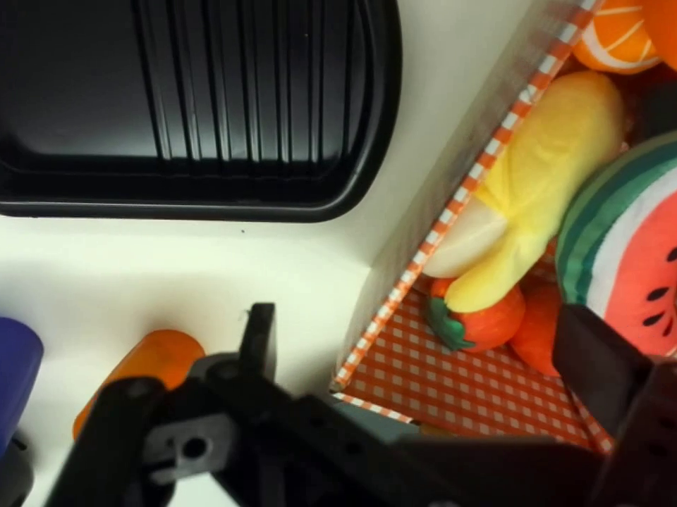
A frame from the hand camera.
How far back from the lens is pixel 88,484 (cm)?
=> 8.0 centimeters
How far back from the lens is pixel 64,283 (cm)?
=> 34.9 centimeters
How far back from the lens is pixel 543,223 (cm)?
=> 24.9 centimeters
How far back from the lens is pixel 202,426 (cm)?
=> 11.1 centimeters
